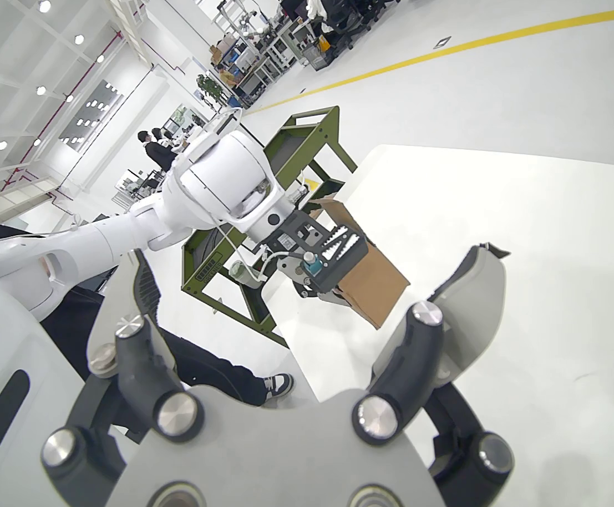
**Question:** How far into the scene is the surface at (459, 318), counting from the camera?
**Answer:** About 9 centimeters.

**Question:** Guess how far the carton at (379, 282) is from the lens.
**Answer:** Roughly 37 centimeters.

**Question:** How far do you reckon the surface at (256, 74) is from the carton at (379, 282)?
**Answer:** Around 653 centimeters.

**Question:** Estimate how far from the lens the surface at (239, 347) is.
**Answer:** It's roughly 187 centimeters from the lens.

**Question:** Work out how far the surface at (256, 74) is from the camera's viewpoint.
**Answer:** 542 centimeters.

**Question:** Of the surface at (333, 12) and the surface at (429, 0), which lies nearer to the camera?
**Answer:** The surface at (429, 0).

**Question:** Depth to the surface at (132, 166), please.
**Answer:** Roughly 546 centimeters.

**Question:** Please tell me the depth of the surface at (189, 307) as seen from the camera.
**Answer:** 276 centimeters.

